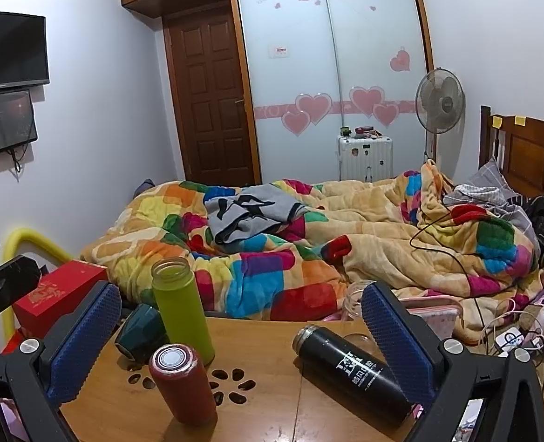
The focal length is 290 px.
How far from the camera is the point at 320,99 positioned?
2.070 m

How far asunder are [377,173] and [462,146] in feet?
2.268

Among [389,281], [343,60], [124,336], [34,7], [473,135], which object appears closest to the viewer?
[124,336]

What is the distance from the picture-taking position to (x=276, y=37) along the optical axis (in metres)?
1.899

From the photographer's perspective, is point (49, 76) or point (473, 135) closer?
point (49, 76)

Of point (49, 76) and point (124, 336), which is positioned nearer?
point (124, 336)

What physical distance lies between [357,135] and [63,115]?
1.901m

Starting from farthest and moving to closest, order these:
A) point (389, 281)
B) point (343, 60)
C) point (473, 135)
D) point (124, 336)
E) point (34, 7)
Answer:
point (343, 60)
point (473, 135)
point (34, 7)
point (389, 281)
point (124, 336)

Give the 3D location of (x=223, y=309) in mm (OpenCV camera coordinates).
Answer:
(-116, 222, 687)

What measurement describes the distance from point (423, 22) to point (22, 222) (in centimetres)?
303.9

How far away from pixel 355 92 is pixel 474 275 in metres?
1.769

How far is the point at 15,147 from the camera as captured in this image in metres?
0.971

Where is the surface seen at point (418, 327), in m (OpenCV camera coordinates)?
(0.054, 0.039, 0.091)

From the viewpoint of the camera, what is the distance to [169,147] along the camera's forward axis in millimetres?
2828

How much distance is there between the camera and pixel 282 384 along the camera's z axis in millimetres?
372

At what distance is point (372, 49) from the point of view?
184.1cm

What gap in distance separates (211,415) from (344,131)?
1890mm

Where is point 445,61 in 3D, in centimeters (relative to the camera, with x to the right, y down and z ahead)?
(132.7, -112.8, 159.5)

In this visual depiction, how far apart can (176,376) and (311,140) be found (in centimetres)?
215.3

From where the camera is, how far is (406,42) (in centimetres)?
177.3

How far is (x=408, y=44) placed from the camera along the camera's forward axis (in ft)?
5.828

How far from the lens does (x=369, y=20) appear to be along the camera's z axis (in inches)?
68.66
